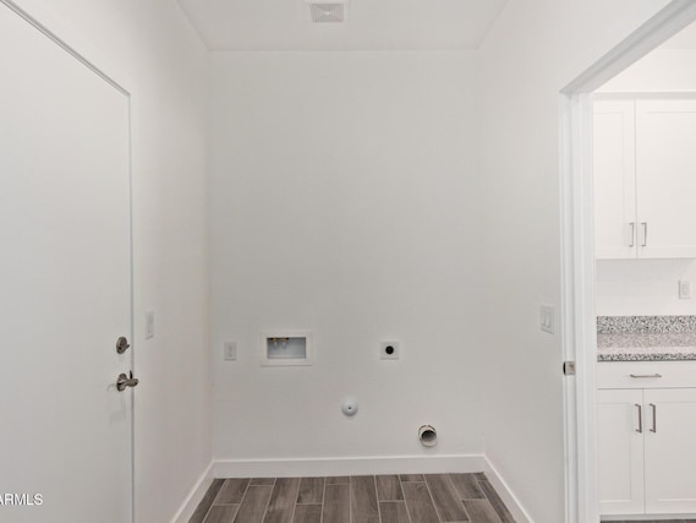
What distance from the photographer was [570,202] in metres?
2.00

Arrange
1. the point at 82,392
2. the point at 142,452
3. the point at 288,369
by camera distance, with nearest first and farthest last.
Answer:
1. the point at 82,392
2. the point at 142,452
3. the point at 288,369

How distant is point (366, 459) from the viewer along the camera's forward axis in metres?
3.12

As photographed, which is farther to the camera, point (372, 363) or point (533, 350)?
point (372, 363)

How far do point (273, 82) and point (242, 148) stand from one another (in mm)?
450

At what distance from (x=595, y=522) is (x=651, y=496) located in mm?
738

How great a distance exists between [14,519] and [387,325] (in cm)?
220

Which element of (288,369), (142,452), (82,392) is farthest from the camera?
(288,369)

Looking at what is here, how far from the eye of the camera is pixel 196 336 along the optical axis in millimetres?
2800

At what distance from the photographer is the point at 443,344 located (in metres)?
3.16

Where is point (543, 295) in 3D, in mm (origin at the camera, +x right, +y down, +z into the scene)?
(843, 148, 2191)

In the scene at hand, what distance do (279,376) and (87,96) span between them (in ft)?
6.55

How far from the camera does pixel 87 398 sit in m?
1.58

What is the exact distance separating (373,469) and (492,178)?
1882 mm

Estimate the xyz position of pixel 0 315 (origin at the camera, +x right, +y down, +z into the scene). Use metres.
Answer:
(-0.81, 0.13, 1.19)

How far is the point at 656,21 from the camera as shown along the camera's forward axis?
4.66 ft

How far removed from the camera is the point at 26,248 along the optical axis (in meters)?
1.28

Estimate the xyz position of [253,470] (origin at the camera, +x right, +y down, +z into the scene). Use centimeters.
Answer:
(-57, 127, 309)

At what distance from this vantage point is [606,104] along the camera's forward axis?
2771 millimetres

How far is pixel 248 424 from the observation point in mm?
3116

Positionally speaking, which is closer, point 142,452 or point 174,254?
point 142,452

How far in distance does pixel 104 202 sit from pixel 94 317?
38 centimetres

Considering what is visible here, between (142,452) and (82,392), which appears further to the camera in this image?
(142,452)
